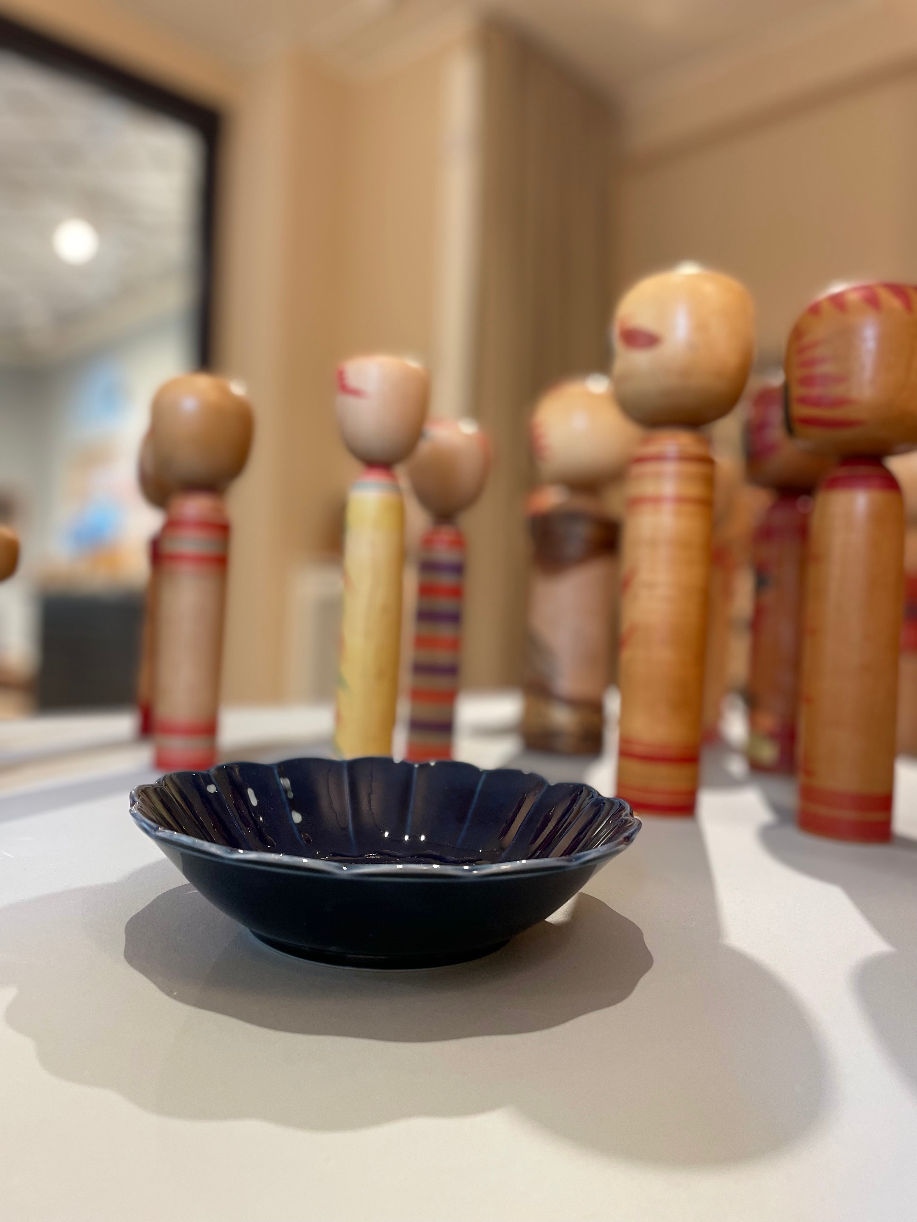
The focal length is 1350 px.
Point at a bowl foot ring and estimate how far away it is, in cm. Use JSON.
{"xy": [379, 959], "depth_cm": 36.7}
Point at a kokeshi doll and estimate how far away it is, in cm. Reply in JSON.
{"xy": [671, 519], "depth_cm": 54.8}
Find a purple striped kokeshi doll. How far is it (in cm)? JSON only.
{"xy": [440, 576], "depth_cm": 64.9}
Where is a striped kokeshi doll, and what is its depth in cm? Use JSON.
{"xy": [193, 561], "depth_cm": 57.9}
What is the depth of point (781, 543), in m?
0.650
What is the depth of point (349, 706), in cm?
54.8
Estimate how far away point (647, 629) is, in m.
0.547
